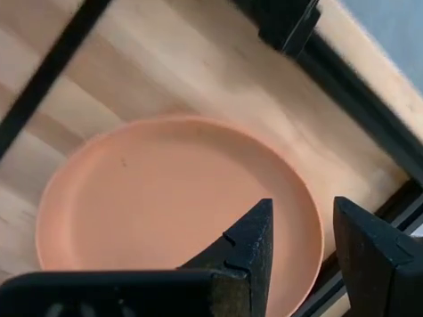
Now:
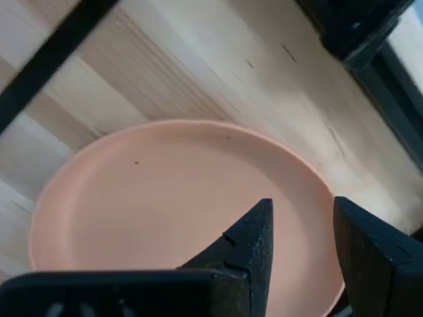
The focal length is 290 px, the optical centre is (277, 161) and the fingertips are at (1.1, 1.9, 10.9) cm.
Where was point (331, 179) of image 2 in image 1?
[296, 160]
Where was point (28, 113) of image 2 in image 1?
[27, 130]
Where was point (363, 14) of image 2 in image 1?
[292, 6]
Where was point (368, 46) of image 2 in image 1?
[296, 33]
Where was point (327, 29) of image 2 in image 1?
[263, 26]
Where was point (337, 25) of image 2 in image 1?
[270, 20]
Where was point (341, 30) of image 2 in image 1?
[273, 24]
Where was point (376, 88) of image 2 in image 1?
[317, 72]
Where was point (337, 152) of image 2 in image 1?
[296, 134]
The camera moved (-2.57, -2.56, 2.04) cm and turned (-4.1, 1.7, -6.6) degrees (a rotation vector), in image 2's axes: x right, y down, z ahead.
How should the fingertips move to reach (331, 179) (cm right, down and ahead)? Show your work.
Same point in image 1: (296, 160)
Lens distortion: small
Corrected for the turn = (296, 160) rotated by (4.1, -1.7, 6.6) degrees = (289, 141)
Shift in x = 289 − 331 = -42 px
Pixels from centre = 289 − 277 = 12 px
Depth = (focal length × move right − pixels from centre × move ahead) / shift = (290 × (-2.57) − 12 × 2.04) / (-42) = (-745.3 − 24.48) / (-42) = -769.78 / (-42) = 18.3 cm
Right of the camera = (x − centre x) × depth / focal length = (331 − 277) × 18.3 / 290 = 3.4 cm
Down from the camera = (y − centre y) × depth / focal length = (179 − 161) × 18.3 / 290 = 1.1 cm
From the fingertips = (right, down, depth) − fingertips = (3.4, 1.1, 18.3) − (1.1, 1.9, 10.9) = (2.3, -0.8, 7.4) cm
Between the fingers? no
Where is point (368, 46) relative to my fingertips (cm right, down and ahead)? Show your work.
Same point in image 1: (296, 33)
Lens distortion: small
Corrected for the turn = (296, 33) rotated by (4.1, -1.7, 6.6) degrees = (304, 10)
Shift in x = 304 − 368 = -64 px
Pixels from centre = 304 − 277 = 27 px
Depth = (focal length × move right − pixels from centre × move ahead) / shift = (290 × (-2.57) − 27 × 2.04) / (-64) = (-745.3 − 55.08) / (-64) = -800.38 / (-64) = 12.5 cm
Right of the camera = (x − centre x) × depth / focal length = (368 − 277) × 12.5 / 290 = 3.9 cm
Down from the camera = (y − centre y) × depth / focal length = (46 − 161) × 12.5 / 290 = -5.0 cm
From the fingertips = (right, down, depth) − fingertips = (3.9, -5.0, 12.5) − (1.1, 1.9, 10.9) = (2.8, -6.9, 1.6) cm
Between the fingers? no
